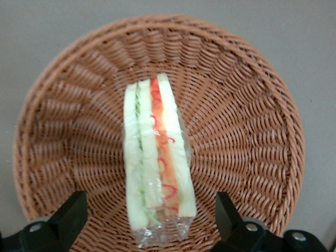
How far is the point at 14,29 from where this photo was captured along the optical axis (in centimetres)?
25.5

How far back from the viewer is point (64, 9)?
0.26 m

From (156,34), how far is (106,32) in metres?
0.05

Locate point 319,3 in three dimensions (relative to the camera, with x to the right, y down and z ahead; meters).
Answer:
(0.188, -0.152, 0.271)

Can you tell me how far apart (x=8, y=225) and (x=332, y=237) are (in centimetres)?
42.2

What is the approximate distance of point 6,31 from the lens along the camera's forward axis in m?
0.25

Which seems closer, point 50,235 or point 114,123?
point 50,235

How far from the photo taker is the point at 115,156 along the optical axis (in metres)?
0.26

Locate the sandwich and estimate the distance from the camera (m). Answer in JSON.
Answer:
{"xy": [155, 159], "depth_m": 0.163}

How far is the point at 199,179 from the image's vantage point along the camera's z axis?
0.27m

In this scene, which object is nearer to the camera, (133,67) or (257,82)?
(257,82)

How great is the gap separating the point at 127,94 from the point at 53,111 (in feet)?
0.28

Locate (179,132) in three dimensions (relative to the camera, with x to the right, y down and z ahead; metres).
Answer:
(0.009, 0.005, 0.176)

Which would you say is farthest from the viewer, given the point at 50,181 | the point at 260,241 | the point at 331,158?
the point at 331,158

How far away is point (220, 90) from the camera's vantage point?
10.17 inches

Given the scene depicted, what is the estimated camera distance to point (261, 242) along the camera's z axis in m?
0.10

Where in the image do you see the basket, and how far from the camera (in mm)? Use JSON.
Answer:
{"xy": [247, 128], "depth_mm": 264}

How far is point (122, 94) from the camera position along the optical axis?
254mm

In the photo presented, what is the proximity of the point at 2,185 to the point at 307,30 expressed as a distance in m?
0.42
